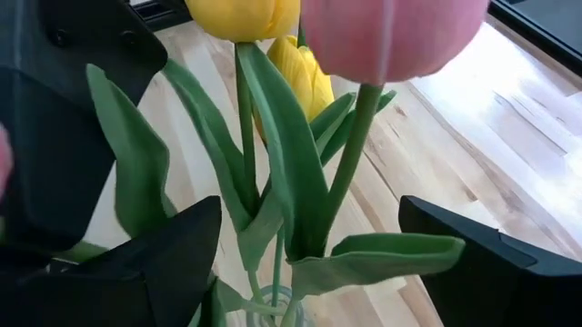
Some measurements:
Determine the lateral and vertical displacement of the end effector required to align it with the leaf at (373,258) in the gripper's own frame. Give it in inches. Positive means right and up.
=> (0.6, -0.1)
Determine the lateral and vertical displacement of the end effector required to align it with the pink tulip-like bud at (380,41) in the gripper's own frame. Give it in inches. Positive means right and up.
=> (0.4, 2.3)
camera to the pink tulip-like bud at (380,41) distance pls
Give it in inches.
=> 2.4
